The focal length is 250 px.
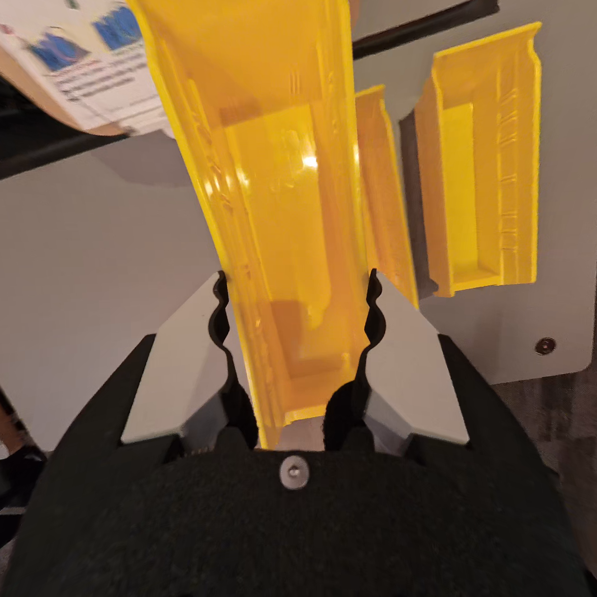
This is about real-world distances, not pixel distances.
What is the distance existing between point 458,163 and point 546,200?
150mm

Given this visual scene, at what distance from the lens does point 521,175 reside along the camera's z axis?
31.1cm

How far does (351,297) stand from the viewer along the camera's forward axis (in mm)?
211

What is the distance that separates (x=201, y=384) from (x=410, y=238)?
0.431 m

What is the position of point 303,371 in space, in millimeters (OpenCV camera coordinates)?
(5, 75, 260)

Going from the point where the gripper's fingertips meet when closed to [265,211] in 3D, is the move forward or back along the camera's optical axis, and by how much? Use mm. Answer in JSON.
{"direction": "forward", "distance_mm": 75}

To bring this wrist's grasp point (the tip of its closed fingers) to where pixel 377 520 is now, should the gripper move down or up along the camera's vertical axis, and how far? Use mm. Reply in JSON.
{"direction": "down", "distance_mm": 53}

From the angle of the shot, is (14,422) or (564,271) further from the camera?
(14,422)

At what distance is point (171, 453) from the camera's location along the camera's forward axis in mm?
57

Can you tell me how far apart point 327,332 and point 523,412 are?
1481 mm

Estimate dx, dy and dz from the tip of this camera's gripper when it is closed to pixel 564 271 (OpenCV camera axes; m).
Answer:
(0.443, -0.030, 0.264)

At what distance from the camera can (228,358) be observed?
79 millimetres

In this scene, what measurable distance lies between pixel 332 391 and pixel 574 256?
0.479 meters

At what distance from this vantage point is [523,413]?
3.889 feet

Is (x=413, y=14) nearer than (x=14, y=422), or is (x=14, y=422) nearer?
(x=413, y=14)

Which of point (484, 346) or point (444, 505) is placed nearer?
point (444, 505)

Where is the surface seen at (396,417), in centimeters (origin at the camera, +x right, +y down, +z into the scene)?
(2.5, 3.0, 6.4)

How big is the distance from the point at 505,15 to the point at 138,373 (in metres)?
0.578

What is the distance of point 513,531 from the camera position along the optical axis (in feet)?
0.148

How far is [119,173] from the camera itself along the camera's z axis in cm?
42.9

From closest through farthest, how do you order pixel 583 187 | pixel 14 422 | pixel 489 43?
pixel 489 43 < pixel 583 187 < pixel 14 422

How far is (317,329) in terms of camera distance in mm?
250

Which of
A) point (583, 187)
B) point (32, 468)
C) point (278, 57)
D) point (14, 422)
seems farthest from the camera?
point (32, 468)

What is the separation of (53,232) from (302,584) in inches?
25.48

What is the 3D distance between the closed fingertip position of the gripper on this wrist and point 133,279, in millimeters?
456

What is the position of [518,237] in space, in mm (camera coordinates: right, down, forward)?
(294, -82, 335)

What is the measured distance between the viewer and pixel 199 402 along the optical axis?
6.7 cm
